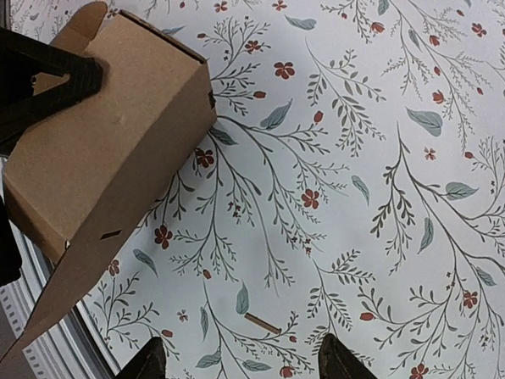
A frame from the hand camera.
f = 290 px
(1) Would pulling the floral cloth @ (337, 207) to the right bring it closer to the centre of the photo?
Solution: no
(2) Of right or left, which half of the picture contains the part of the floral cloth @ (337, 207)?
Solution: right
(3) Sorting the image centre and the box @ (86, 173) by x ascending, which comes first, the object or the centre?
Solution: the object
